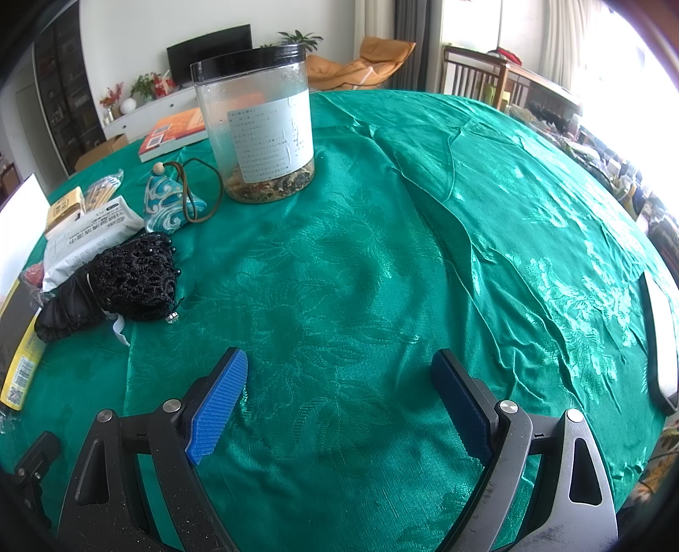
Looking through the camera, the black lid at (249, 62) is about 0.110 m away.
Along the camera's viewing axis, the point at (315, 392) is 0.107 m out.
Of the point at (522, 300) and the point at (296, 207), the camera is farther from the point at (296, 207).
